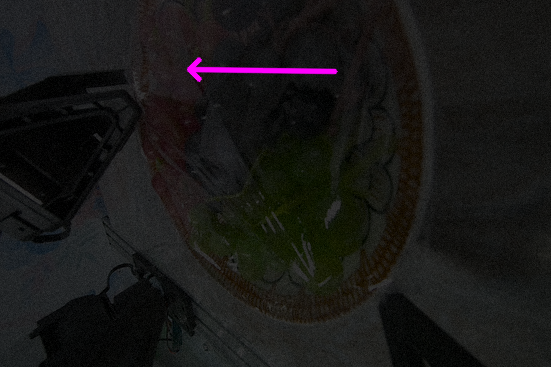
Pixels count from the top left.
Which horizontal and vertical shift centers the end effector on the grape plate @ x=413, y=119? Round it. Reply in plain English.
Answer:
In the plane at right angles to the fingers, the tool must move to align with the grape plate @ x=413, y=119 by 0.04 m right and 0.07 m up.
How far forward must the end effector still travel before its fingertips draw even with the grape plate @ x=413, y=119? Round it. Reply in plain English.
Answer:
The along-axis distance from the fingertips to the grape plate @ x=413, y=119 works out to 0.01 m.
